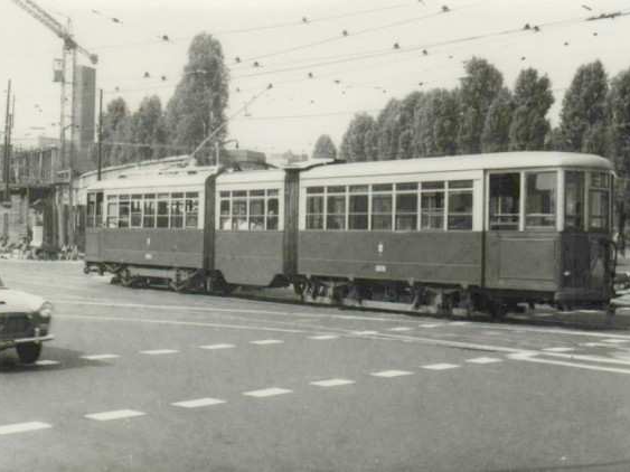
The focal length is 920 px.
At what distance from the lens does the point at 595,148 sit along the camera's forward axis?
193 feet

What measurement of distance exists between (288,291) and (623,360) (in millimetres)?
15523

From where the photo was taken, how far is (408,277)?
19.3 metres

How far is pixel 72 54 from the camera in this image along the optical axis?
217ft

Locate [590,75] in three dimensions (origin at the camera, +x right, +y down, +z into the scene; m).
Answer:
(17.89, -10.43, 60.21)

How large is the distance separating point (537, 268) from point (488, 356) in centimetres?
451

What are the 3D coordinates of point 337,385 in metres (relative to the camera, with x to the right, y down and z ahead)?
(0.25, 1.69, 10.44)

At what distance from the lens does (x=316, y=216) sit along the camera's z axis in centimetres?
2153

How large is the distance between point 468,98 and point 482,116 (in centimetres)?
178

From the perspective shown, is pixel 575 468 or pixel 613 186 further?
pixel 613 186

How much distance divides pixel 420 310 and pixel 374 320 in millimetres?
1321

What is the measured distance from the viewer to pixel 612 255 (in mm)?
17660

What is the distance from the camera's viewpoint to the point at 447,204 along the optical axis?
1864cm

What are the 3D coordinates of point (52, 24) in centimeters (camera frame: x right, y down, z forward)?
(-1766, -1424, 6183)

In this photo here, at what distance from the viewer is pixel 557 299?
1683 centimetres

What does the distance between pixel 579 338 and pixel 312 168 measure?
8194 mm

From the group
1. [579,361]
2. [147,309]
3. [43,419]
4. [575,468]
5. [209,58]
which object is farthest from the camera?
[209,58]

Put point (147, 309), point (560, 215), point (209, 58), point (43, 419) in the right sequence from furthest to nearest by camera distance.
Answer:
point (209, 58) > point (147, 309) > point (560, 215) > point (43, 419)

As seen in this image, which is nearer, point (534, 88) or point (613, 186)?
point (613, 186)

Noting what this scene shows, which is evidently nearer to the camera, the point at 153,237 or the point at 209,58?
the point at 153,237

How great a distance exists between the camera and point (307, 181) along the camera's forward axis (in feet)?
71.2

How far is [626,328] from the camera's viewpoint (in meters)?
17.9

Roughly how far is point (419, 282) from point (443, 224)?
56.5 inches
